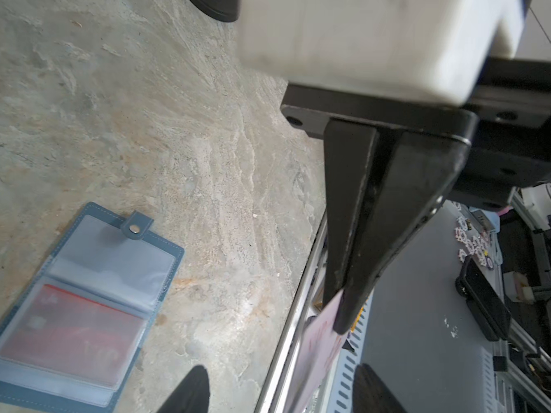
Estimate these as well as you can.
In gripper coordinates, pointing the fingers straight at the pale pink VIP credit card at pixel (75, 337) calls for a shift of 7 inches left and 4 inches down.
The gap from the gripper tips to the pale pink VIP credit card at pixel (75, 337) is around 9 inches.
